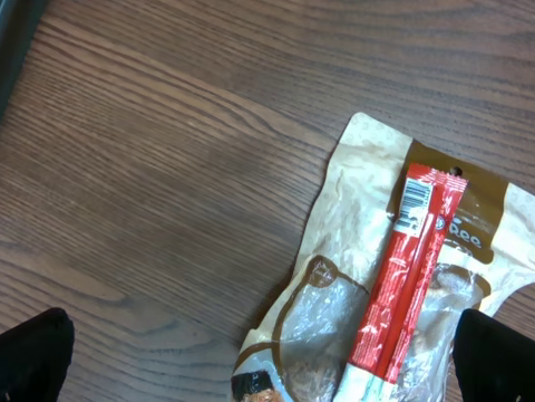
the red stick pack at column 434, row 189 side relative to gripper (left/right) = right
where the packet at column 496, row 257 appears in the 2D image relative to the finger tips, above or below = above
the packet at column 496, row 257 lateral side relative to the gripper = right
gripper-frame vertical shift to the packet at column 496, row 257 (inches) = down 2.2
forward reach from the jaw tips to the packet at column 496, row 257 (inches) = 4.5
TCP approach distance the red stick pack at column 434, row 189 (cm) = 12.5
